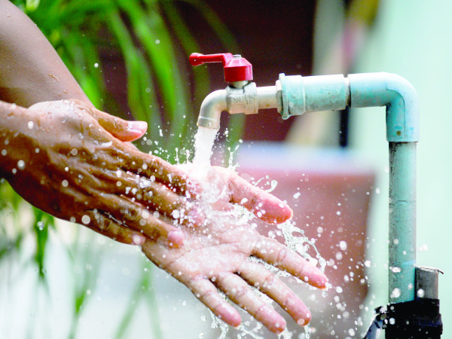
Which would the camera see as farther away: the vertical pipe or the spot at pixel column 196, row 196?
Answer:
The spot at pixel column 196, row 196
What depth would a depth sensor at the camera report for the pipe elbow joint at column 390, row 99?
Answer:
About 666 millimeters
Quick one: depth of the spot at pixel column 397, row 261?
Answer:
About 669 millimeters
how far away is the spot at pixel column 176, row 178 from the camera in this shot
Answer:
About 767 millimeters
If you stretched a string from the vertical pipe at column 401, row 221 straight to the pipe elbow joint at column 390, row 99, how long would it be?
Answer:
About 120 millimeters
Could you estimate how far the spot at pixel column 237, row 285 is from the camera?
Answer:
About 715 millimeters
